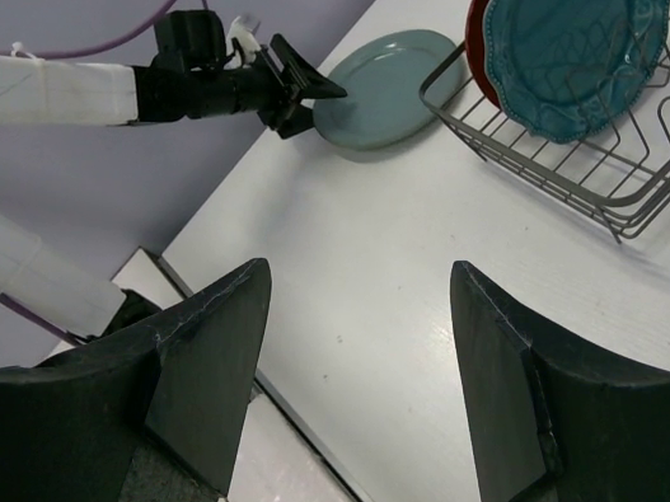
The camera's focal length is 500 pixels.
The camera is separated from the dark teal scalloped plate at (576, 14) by 44 cm.
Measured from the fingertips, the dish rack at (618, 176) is 39 cm away.
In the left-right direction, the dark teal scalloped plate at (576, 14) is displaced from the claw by 18 cm to the right.
